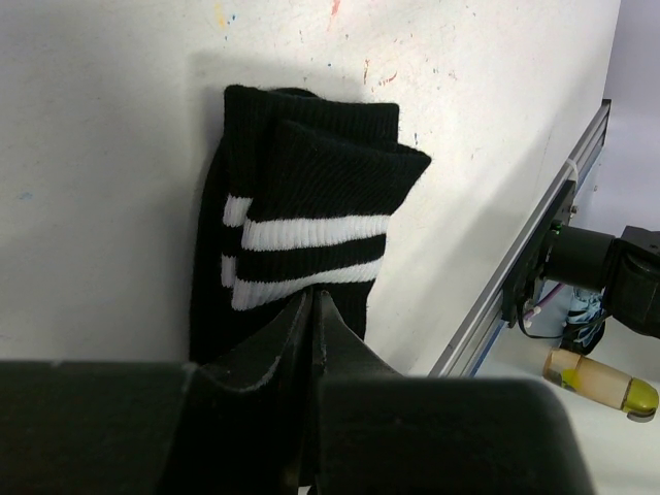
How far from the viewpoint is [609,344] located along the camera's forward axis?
81.0cm

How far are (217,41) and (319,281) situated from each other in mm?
78

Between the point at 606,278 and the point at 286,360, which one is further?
the point at 606,278

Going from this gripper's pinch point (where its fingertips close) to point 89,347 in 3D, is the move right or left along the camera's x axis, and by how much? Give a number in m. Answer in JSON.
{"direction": "left", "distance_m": 0.055}

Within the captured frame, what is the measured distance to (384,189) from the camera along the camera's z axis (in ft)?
0.466

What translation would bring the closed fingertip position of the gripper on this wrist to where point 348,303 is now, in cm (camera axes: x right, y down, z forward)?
(1.4, 0.3, 0.9)

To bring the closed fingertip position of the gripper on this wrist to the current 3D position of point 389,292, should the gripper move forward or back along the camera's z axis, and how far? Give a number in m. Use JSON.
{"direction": "forward", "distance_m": 0.068}

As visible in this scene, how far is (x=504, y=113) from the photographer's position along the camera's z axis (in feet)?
0.910

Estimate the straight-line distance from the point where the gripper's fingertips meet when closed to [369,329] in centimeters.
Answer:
7.2

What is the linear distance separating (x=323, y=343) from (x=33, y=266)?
6.7 centimetres

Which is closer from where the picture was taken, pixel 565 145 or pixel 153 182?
pixel 153 182

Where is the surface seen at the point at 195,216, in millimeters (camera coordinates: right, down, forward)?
(-38, -10, 116)

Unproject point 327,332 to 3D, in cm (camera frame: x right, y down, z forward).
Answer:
(0.0, 2.0, 10.0)

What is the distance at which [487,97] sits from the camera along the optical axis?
0.248m

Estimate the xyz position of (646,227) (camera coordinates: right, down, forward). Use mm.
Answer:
(518, -37, 651)

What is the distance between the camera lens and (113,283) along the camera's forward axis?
0.103 m

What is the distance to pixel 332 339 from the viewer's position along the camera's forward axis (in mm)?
96

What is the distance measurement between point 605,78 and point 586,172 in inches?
4.75

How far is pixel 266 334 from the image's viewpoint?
3.88 inches

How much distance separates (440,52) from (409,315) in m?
0.145

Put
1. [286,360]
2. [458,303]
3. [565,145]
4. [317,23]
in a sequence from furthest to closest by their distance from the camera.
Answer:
[565,145], [458,303], [317,23], [286,360]

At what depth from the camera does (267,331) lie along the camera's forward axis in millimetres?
101

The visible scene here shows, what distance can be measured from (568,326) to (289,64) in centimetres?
89.4

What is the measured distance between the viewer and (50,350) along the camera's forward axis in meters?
0.095

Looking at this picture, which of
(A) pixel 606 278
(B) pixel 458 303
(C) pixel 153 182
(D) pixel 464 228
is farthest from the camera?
(A) pixel 606 278

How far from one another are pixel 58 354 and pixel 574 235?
454mm
